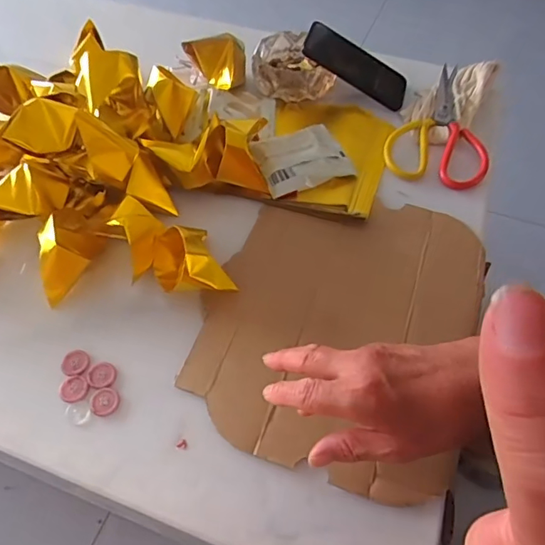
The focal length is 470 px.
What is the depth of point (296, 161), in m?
0.560
